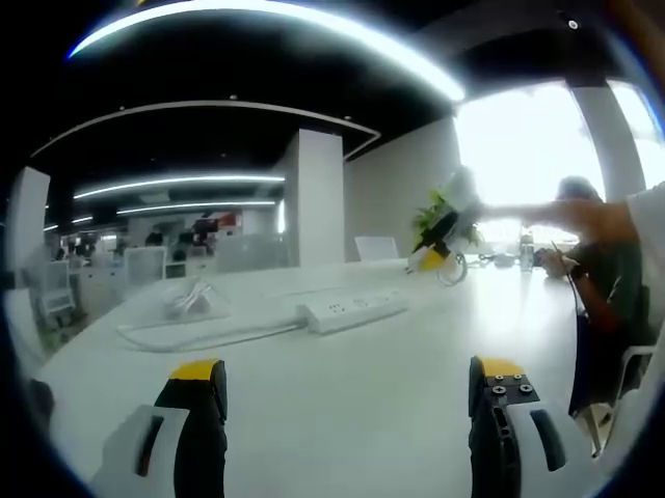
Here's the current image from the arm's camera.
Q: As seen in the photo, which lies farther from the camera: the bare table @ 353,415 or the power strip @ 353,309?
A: the power strip
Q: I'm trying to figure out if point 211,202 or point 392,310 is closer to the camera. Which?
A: point 392,310
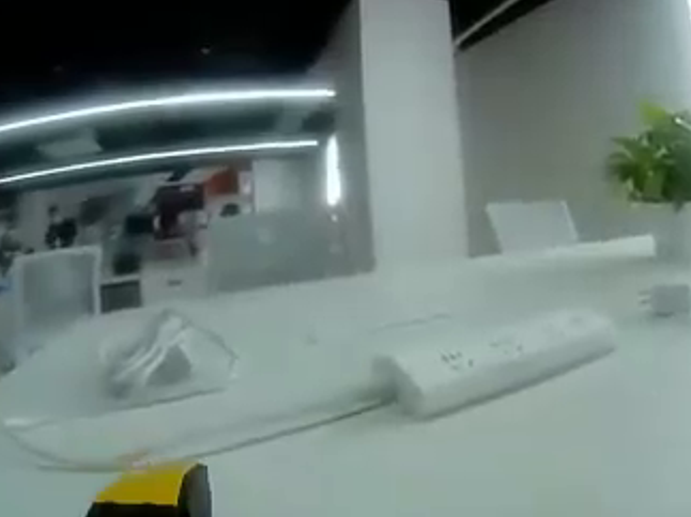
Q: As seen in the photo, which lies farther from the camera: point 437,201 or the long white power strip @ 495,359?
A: point 437,201
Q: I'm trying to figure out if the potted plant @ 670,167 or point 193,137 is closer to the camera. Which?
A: the potted plant @ 670,167
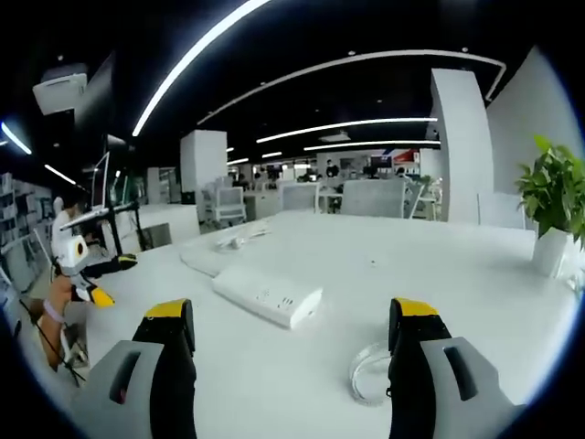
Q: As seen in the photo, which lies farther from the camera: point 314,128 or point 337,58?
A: point 314,128
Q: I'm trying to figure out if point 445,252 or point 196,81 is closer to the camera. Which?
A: point 445,252
